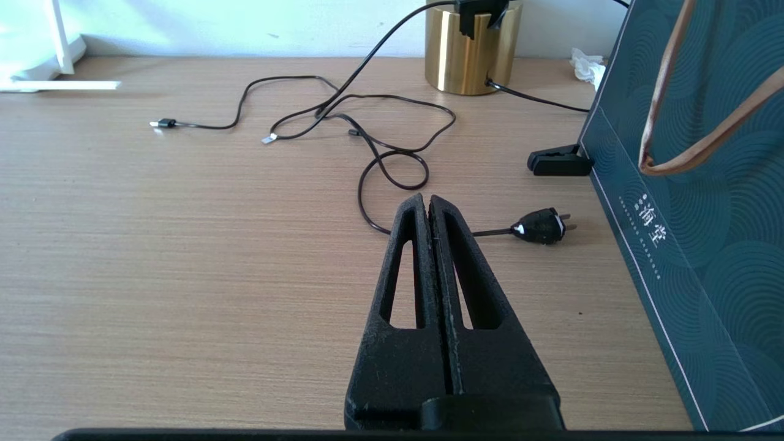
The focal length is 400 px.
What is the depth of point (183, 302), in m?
0.311
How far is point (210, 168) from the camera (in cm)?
42.5
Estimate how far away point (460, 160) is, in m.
0.424
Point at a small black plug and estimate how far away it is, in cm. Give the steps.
Pixel: (540, 227)
Endpoints: (534, 211), (551, 244)
Apparent span = sqrt((551 - 534)**2 + (244 - 211)**2) = 37 px
Physical span ~ 3.1 cm
Depth = focal length * physical span / apparent span = 400 * 3.1 / 37 = 33.5 cm
